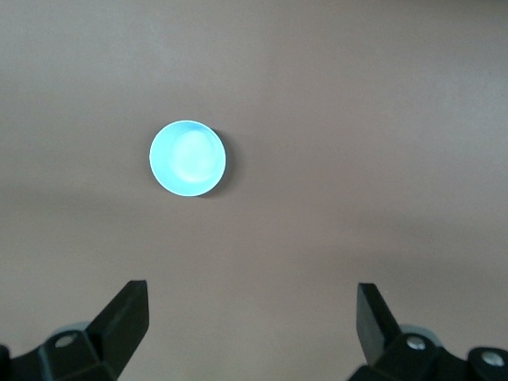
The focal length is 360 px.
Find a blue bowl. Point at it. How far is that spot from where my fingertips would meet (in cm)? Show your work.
Where the fingertips would meet: at (255, 291), depth ≈ 16.4 cm
Blue bowl: at (187, 156), depth ≈ 59.5 cm
Ahead = object depth - fingertip depth = 59.5 - 16.4 = 43.1 cm
Right of the fingertips ≈ -14.3 cm
Down from the fingertips ≈ -6.8 cm
Total distance = √(ahead² + right² + down²) = √(43.1² + (-14.3)² + (-6.8)²) = 45.9 cm
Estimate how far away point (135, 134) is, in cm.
59.5
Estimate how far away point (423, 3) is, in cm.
56.0
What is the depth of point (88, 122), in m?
0.594
